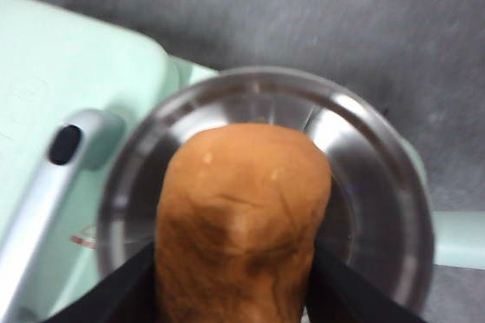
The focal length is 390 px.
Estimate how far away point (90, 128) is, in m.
0.212
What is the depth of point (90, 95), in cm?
24.9
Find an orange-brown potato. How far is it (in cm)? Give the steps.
Pixel: (245, 190)
Endpoints: (156, 242), (312, 253)
Size in the image = √((312 − 156)² + (253 − 242)²) = 156 px
Real size ≈ 4.2 cm
Depth = focal length × real size ÷ size in the image = 390 × 4.2 ÷ 156 = 10.5 cm
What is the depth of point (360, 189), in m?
0.185
